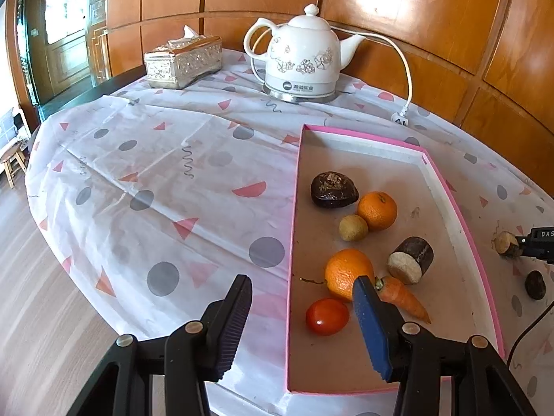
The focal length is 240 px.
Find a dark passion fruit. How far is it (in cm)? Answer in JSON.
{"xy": [334, 190], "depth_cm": 23.4}
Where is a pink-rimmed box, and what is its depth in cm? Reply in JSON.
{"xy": [441, 182], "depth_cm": 27.4}
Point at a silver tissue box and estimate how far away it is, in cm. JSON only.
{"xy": [181, 61], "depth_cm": 39.4}
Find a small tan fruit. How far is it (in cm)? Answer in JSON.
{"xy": [353, 228], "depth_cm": 21.0}
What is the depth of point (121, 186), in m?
0.230
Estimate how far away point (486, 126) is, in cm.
41.1
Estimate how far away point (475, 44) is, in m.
0.307
